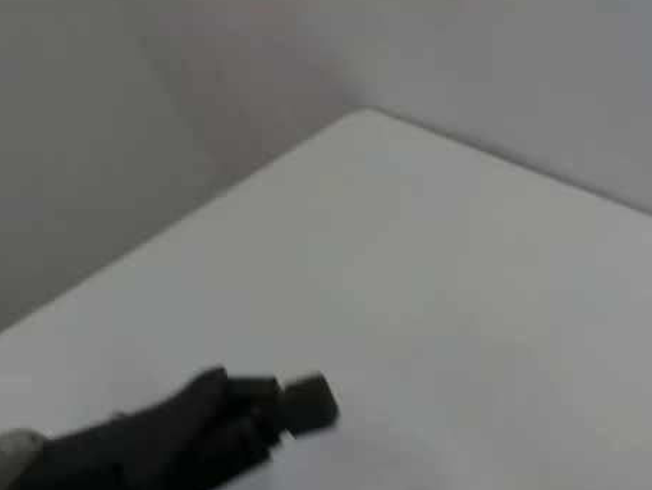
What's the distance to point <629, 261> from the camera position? Around 54.2 cm.
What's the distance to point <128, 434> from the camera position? Around 35.2 cm.
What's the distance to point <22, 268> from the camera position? Around 98.9 cm.
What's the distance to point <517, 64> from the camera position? Around 56.5 cm.
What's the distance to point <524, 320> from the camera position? Around 53.2 cm.
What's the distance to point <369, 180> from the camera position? Around 71.4 cm.
